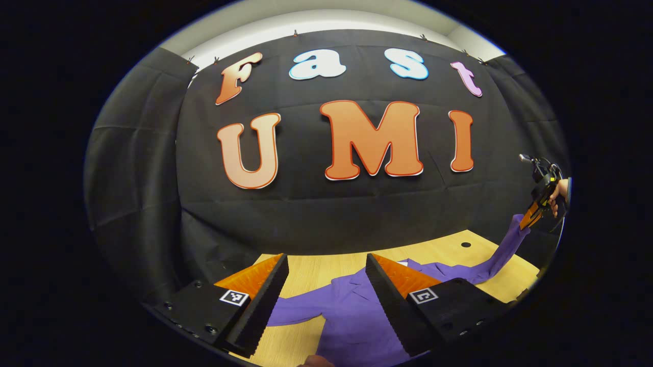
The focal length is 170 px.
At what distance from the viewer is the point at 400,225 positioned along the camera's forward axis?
0.667 m

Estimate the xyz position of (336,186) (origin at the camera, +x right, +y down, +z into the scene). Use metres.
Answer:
(0.042, -0.004, 0.629)

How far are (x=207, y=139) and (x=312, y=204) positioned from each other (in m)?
0.658

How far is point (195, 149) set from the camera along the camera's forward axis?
0.650 m

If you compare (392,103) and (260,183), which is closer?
(392,103)

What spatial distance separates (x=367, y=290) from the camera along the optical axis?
0.413 meters

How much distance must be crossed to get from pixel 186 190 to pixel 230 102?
60.4 cm

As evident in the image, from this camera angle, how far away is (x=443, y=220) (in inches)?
25.49

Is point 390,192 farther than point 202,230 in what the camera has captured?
No

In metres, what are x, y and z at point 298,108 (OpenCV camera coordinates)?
(-0.108, -0.354, 0.569)

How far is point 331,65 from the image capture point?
521 mm

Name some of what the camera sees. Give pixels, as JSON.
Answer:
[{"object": "garment", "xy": [352, 311]}]

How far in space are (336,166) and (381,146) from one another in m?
0.188

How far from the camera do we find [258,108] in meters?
0.594

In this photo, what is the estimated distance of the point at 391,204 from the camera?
2.091 feet

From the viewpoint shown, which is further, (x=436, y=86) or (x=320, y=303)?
(x=436, y=86)

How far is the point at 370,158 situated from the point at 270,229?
22.13 inches

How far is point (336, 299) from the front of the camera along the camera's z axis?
1.270ft
